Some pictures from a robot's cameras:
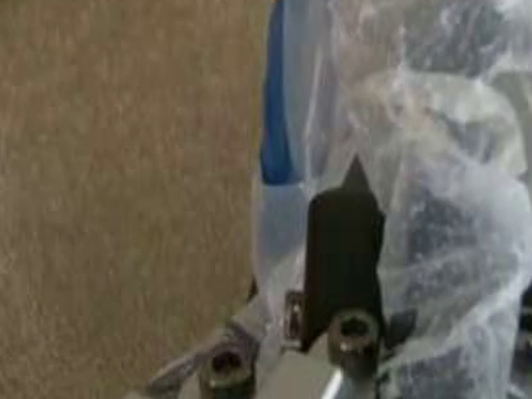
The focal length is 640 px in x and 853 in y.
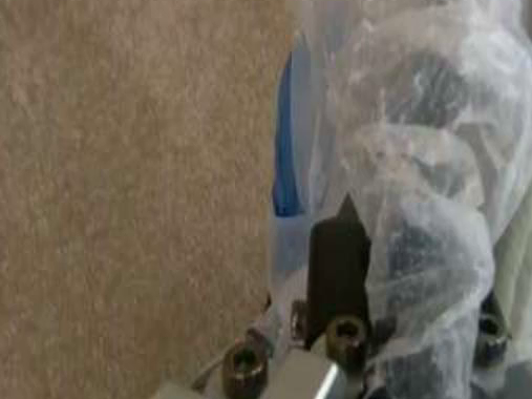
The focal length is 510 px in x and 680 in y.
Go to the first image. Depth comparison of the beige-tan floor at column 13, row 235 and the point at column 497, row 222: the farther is the beige-tan floor at column 13, row 235.
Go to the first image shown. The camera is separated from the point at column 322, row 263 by 11 cm.
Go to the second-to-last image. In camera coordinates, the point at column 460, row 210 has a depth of 9 cm.
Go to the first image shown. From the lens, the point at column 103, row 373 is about 39 cm away.
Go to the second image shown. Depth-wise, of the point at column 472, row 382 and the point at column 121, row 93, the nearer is the point at column 472, row 382.
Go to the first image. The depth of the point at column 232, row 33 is 47 cm.
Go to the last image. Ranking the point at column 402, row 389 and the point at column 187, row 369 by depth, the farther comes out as the point at column 187, row 369.
